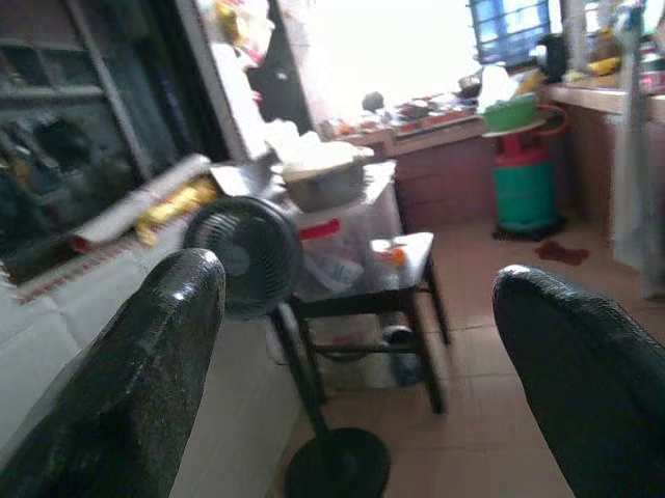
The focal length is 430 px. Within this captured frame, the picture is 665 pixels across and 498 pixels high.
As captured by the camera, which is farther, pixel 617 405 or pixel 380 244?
pixel 380 244

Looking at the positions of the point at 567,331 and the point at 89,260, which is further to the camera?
the point at 89,260

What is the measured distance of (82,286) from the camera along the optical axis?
705 mm

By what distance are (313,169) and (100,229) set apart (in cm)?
48.3

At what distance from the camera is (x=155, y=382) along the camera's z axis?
6.2cm

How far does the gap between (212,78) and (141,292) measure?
4.106ft

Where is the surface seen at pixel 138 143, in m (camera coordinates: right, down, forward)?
(-0.462, -0.243, 0.982)

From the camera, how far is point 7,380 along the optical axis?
1.891ft

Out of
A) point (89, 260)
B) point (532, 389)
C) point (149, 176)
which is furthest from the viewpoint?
point (149, 176)

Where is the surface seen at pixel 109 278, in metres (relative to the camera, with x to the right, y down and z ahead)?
(-0.409, 0.058, 0.756)

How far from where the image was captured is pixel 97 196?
2.914 feet

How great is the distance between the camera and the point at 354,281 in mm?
1035

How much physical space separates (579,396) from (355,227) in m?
0.912

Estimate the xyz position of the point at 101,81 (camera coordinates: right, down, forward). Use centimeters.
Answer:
(-52.0, -36.8, 92.6)

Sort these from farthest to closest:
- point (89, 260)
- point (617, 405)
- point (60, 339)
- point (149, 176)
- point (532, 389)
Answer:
point (149, 176) → point (89, 260) → point (60, 339) → point (532, 389) → point (617, 405)

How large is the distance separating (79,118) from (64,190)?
16.5 cm

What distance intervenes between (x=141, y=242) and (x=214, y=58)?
0.624m

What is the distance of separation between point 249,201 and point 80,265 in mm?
320

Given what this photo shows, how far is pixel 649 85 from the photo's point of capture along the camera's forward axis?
104.8 cm

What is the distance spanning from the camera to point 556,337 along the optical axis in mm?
76

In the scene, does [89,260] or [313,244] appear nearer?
[89,260]

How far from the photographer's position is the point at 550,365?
7.9 cm

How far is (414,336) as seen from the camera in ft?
3.422
